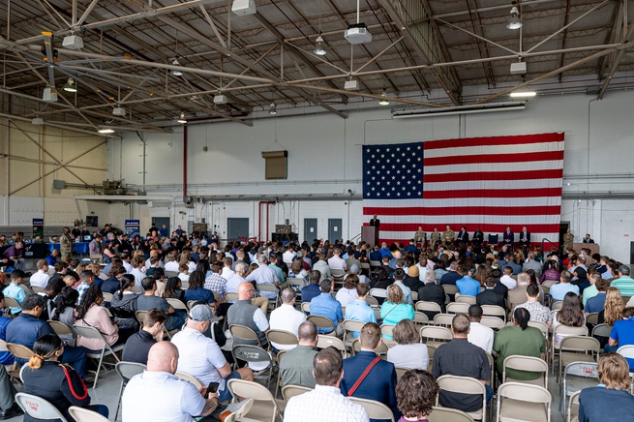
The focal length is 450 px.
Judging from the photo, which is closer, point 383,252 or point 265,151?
point 383,252

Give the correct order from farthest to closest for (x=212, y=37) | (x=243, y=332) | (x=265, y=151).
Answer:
(x=265, y=151) → (x=212, y=37) → (x=243, y=332)

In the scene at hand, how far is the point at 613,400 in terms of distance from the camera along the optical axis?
304 centimetres

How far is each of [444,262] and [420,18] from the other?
22.4 feet

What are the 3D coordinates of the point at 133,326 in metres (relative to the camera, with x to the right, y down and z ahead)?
(-2.56, 1.61, 6.48)

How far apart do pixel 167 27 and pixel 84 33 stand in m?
3.11

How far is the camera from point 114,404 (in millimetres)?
5064

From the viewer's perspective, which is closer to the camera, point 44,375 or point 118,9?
point 44,375

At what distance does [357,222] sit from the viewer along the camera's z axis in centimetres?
2226

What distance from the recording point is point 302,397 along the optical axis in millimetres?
2745

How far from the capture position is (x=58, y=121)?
25.5 m

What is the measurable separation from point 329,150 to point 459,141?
6560 millimetres

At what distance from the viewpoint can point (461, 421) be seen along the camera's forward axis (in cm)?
316

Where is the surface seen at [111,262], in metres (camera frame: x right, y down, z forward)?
(-4.74, 1.20, 10.77)

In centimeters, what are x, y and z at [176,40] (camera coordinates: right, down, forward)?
(-493, -604, 1619)

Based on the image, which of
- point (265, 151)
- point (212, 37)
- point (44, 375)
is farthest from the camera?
point (265, 151)

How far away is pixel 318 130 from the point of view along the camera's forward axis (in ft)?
76.0

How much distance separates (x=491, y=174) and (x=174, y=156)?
59.0 ft

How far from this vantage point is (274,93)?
21.8 m

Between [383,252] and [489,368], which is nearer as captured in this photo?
[489,368]

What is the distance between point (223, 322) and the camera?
7.02m

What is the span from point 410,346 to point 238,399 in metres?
1.62

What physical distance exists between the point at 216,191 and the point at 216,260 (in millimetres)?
16865
